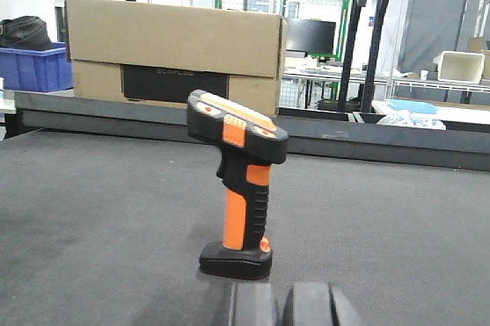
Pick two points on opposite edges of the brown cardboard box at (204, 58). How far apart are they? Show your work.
Actual size ≈ 47.1 cm
Edge pixels: (70, 46), (282, 65)
Size in pixels = √((282 − 70)² + (65 − 46)²) = 213 px
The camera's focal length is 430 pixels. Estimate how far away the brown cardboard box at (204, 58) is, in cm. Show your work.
Depth = focal length × actual size / size in pixels = 430 × 47.1 / 213 = 95.1 cm
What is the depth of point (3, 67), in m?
1.609
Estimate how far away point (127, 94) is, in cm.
100.7
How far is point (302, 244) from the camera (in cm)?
54.3
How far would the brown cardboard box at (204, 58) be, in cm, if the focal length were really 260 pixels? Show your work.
Depth = focal length × actual size / size in pixels = 260 × 47.1 / 213 = 57.5 cm
